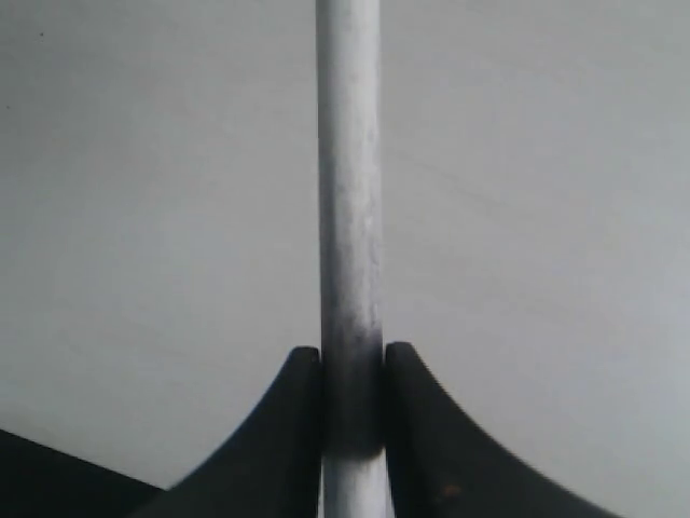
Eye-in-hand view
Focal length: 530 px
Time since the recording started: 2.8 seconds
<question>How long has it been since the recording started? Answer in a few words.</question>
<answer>2.8 seconds</answer>
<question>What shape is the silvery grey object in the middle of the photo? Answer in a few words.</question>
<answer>A long, straight rod</answer>
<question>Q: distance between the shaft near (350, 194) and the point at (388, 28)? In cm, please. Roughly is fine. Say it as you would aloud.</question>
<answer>fifteen centimetres</answer>
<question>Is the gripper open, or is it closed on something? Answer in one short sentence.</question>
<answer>The gripper is closed on the silvery object.</answer>
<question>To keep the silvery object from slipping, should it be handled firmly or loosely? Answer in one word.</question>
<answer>Firmly</answer>
